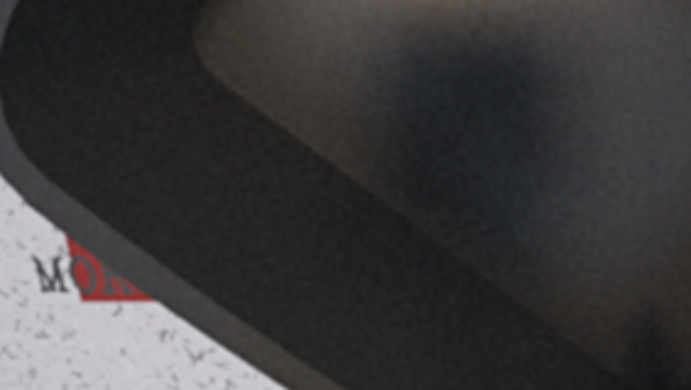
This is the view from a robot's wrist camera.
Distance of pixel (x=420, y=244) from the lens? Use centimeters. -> 17.1 cm.
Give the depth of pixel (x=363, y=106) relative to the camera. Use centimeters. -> 17.2 cm.
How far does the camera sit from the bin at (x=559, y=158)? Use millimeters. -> 168 mm.
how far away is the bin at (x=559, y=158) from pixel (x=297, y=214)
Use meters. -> 0.071 m.
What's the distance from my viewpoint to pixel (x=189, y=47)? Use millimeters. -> 170 mm.
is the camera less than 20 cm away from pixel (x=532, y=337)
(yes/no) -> Yes.
